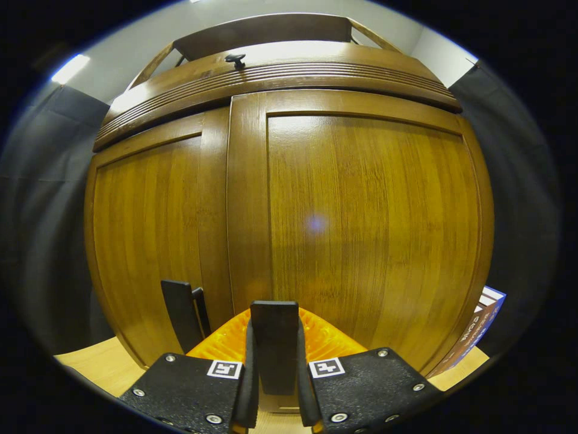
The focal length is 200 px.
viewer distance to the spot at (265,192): 14.4cm
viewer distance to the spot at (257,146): 14.7cm
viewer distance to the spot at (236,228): 14.4cm
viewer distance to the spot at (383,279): 13.8cm
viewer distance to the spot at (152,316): 15.7cm
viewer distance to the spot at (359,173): 14.2cm
